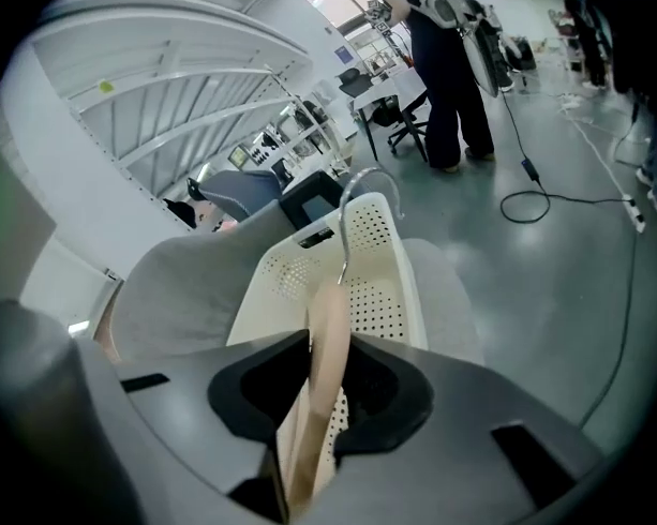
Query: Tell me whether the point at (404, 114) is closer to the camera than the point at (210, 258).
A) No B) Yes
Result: A
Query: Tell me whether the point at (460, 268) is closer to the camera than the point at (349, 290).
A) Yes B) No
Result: B
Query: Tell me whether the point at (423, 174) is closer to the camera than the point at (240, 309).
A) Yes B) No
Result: B
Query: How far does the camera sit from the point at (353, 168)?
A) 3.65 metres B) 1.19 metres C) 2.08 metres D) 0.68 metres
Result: C
